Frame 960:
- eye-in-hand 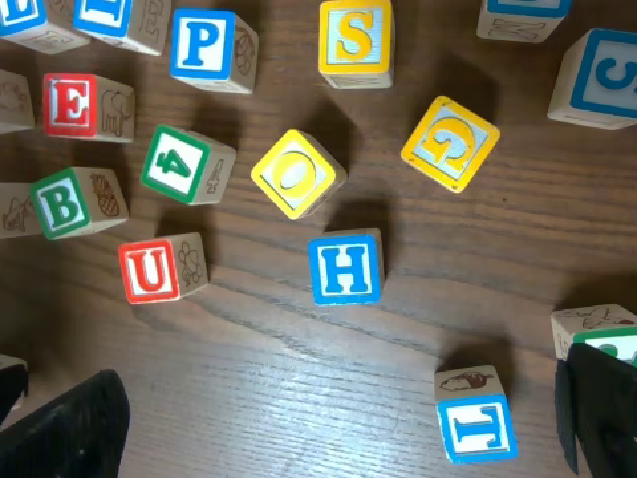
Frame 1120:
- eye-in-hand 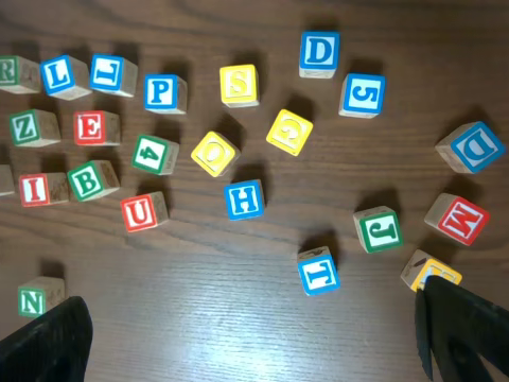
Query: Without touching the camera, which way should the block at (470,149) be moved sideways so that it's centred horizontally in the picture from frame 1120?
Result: left
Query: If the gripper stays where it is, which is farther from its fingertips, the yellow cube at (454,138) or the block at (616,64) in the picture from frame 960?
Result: block
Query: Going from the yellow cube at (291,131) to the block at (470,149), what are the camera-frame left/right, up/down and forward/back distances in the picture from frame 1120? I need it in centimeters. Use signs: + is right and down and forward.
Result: (+13.8, +1.7, -2.0)
